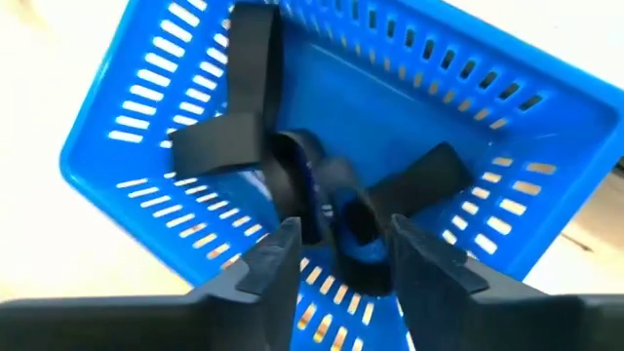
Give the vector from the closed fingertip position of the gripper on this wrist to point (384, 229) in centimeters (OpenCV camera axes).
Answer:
(1.6, 0.3, 1.8)

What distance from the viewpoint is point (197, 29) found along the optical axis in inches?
5.21

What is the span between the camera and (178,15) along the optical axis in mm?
123

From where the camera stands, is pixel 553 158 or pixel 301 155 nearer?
pixel 553 158

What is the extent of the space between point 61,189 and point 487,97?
0.779 ft

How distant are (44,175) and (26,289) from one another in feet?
0.249

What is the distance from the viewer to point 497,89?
9.7 centimetres

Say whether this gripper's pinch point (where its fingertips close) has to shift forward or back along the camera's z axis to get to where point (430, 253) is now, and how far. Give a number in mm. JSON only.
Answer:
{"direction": "back", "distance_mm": 34}

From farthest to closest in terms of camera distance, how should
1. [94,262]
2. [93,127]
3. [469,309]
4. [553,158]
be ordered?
[94,262] > [93,127] > [553,158] > [469,309]

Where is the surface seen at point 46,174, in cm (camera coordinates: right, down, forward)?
(-17.2, -0.2, 19.8)

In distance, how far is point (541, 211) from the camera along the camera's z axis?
0.274 feet

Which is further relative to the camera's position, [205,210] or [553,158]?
[205,210]

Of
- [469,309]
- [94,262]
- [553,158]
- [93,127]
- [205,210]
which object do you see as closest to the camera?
[469,309]

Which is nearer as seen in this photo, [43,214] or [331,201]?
[331,201]

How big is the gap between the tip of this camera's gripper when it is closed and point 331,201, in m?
0.027

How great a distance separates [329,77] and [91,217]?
165 millimetres

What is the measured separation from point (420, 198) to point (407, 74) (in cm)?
4.9

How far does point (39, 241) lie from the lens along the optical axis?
0.201 meters

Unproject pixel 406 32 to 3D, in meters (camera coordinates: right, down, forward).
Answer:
(0.028, -0.046, 0.100)

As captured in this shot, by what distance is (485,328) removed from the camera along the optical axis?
5.4 centimetres

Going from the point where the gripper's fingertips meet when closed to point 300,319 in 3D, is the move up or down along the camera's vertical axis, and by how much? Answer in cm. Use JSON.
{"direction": "down", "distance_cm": 3.3}

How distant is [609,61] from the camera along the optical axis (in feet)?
0.396

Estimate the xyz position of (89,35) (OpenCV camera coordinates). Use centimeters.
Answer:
(-13.7, -8.4, 18.7)

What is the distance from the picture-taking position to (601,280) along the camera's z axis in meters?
0.125

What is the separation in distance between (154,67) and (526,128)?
13.9 cm

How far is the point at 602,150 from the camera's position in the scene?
76mm

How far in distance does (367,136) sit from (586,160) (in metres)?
0.081
